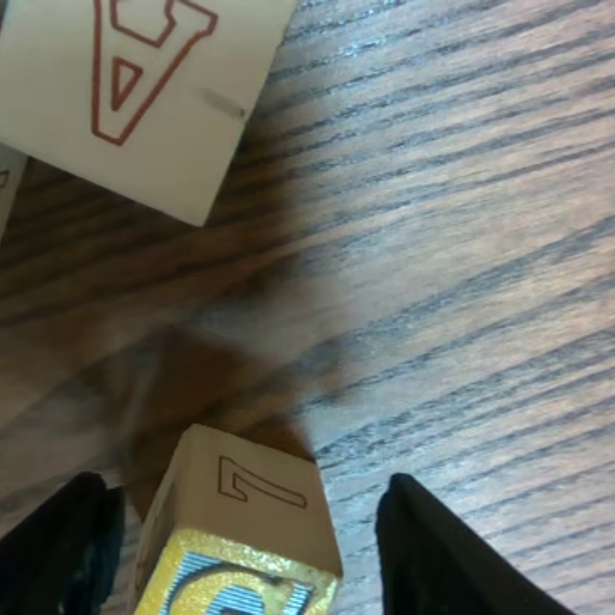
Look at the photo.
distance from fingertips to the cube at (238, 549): 1.1 cm
